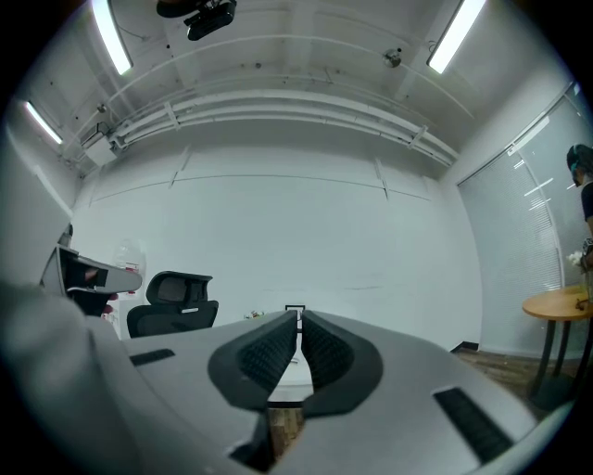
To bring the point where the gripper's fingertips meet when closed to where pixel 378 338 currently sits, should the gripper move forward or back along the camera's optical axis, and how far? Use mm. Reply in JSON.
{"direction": "back", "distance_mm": 48}

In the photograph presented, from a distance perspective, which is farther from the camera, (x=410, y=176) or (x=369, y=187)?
(x=410, y=176)

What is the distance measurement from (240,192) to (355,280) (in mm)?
1360

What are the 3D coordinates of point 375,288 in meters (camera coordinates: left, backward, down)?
(-0.699, -1.137, 0.426)

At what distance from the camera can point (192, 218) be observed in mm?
1168

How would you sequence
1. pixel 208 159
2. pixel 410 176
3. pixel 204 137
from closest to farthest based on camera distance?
pixel 208 159
pixel 204 137
pixel 410 176

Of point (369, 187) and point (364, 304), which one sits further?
point (369, 187)

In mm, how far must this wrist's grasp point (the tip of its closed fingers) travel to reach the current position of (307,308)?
1055

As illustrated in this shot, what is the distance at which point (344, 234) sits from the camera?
1.265m

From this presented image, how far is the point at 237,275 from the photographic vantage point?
1.069 m

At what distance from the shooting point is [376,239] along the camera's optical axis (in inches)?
50.45

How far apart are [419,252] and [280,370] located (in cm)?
183.7

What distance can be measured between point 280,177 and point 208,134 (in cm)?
144.3

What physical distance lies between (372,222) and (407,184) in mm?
1022

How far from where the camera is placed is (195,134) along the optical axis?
5.081ft

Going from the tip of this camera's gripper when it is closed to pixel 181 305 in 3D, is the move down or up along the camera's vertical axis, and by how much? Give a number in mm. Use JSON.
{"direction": "down", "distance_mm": 240}

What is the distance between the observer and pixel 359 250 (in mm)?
1231

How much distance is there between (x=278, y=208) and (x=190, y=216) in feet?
2.903

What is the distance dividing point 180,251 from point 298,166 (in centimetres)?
149.1

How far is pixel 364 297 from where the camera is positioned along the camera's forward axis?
1104 mm

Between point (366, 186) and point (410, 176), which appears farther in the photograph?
point (410, 176)

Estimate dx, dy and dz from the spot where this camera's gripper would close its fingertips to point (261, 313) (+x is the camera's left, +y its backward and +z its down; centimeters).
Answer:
(27.6, -89.3, 50.7)

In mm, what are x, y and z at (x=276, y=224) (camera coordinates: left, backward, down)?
(192, -1228, -140)

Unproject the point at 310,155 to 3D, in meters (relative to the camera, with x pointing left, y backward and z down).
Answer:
(-0.154, -1.543, -1.036)

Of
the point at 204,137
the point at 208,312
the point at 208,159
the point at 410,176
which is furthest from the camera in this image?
the point at 410,176

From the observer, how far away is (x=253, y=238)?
117.2 centimetres

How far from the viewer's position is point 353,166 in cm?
156.3
